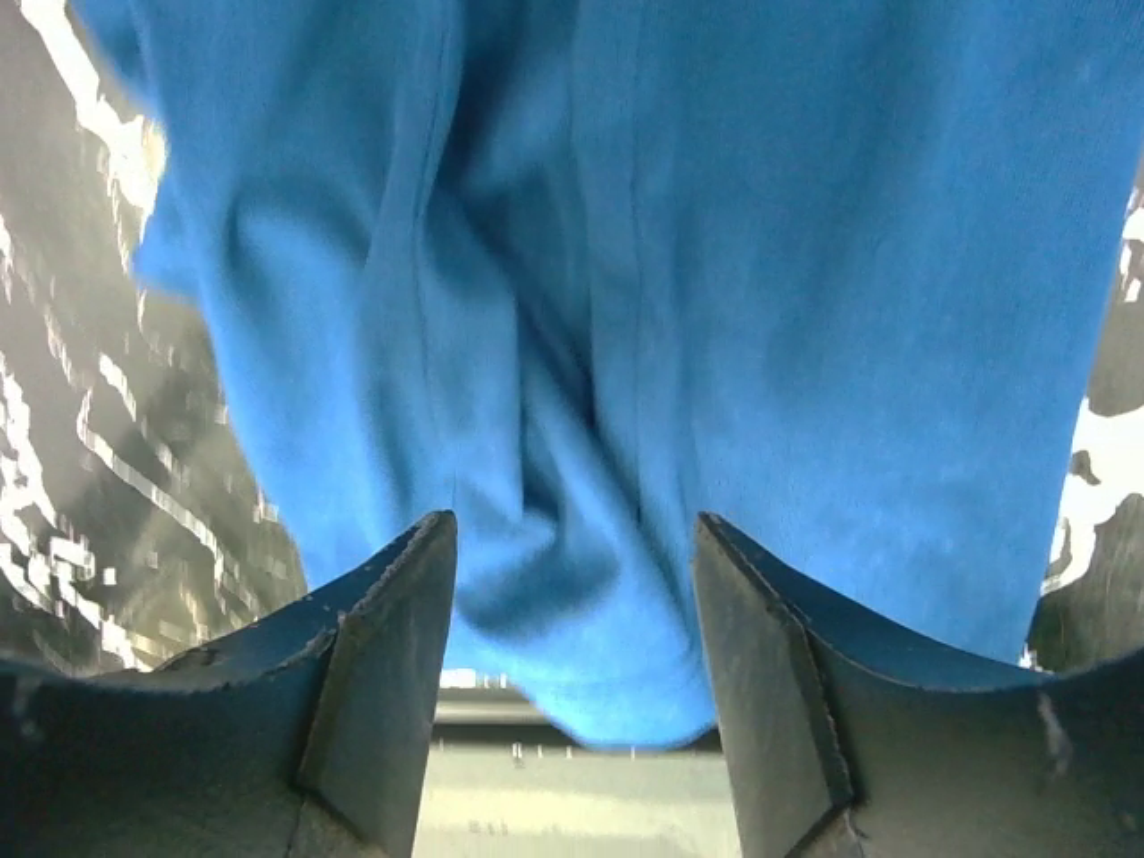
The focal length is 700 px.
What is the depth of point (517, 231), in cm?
15.0
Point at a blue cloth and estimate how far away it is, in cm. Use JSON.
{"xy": [581, 276], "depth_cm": 15.7}
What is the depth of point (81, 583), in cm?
27.6
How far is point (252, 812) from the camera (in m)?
0.06
